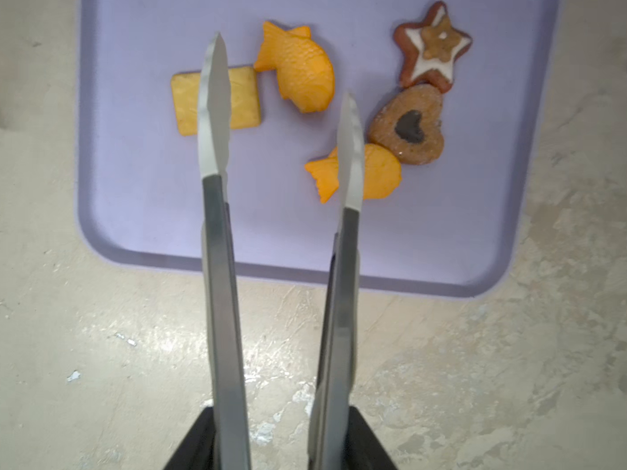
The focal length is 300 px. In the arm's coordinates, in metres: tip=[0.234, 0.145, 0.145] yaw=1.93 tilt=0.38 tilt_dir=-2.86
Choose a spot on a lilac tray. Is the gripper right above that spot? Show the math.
Lilac tray: pixel (437, 235)
Going straight down, the gripper lands at: (277, 311)
Error right in the image ≈ 0.120 m
Error up in the image ≈ 0.056 m
Image right, in the arm's axes = (cos(yaw), sin(yaw)) = (cos(1.93), sin(1.93)) = (-0.352, 0.936)
Image up, in the arm's axes = (-sin(yaw), cos(yaw)) = (-0.936, -0.352)
Move = error right · image right + error up · image up = 0.120 · (-0.352, 0.936) + 0.056 · (-0.936, -0.352) = (-0.095, 0.093) m
New position = tip + move = (0.234, 0.145) + (-0.095, 0.093) = (0.139, 0.238) m
Distance to move = √((-0.095)² + 0.093²) = 0.133 m
Lined up (within 0.02 m)? 0.133 ≥ 0.02, so no
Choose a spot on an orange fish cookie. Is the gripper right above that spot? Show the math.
Orange fish cookie: pixel (289, 53)
Going straight down, the gripper lands at: (277, 311)
Error right in the image ≈ 0.007 m
Error up in the image ≈ 0.165 m
Image right, in the arm's axes = (cos(yaw), sin(yaw)) = (cos(1.93), sin(1.93)) = (-0.352, 0.936)
Image up, in the arm's axes = (-sin(yaw), cos(yaw)) = (-0.936, -0.352)
Move = error right · image right + error up · image up = 0.007 · (-0.352, 0.936) + 0.165 · (-0.936, -0.352) = (-0.157, -0.052) m
New position = tip + move = (0.234, 0.145) + (-0.157, -0.052) = (0.077, 0.093) m
Distance to move = √((-0.157)² + (-0.052)²) = 0.165 m
Lined up (within 0.02 m)? 0.165 ≥ 0.02, so no
